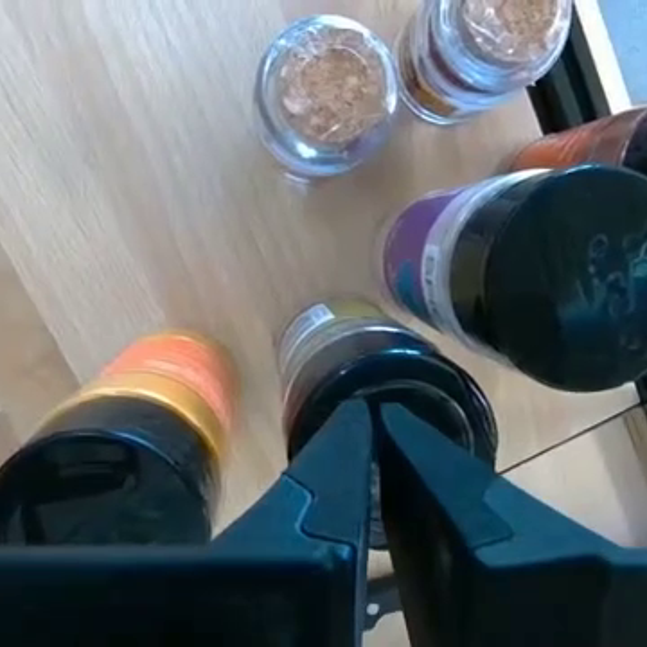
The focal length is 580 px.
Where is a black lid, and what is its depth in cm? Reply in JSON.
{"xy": [574, 252], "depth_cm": 10.5}
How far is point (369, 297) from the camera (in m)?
0.219
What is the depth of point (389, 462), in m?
0.090
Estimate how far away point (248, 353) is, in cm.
21.7
